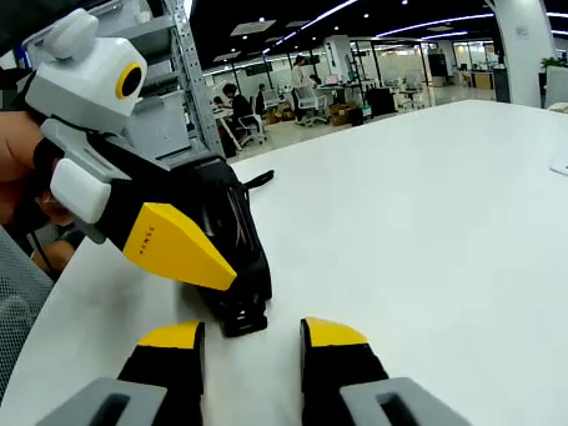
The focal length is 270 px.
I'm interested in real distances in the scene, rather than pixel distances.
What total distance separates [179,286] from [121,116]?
137 mm

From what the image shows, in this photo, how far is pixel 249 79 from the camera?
196.59 inches

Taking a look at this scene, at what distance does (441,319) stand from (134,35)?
3.382ft

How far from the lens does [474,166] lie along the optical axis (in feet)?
0.839

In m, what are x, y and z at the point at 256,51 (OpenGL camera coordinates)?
(-0.519, 3.499, -4.965)

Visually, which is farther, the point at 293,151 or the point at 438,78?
the point at 438,78

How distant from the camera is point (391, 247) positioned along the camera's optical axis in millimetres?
175

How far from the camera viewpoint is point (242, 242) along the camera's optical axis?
0.137 meters

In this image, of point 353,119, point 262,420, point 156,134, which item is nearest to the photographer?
point 262,420

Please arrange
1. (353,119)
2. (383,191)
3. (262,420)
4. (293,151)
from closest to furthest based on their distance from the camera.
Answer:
(262,420), (383,191), (293,151), (353,119)

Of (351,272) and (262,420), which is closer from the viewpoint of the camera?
(262,420)

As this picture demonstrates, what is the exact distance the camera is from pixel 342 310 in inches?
5.42

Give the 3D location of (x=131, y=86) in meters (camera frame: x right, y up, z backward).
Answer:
(-0.105, 0.088, -0.147)

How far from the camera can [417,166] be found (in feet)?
0.967

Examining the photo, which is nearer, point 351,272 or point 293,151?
point 351,272

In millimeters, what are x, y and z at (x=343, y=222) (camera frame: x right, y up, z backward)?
(51, -9, -220)

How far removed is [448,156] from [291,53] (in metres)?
5.935

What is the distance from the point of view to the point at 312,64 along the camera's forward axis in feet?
16.428

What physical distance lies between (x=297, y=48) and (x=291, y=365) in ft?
20.550

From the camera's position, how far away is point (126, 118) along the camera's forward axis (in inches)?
6.62

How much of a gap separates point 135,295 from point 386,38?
6753 mm

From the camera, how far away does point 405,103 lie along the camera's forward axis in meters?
4.164

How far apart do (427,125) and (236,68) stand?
17.902 feet
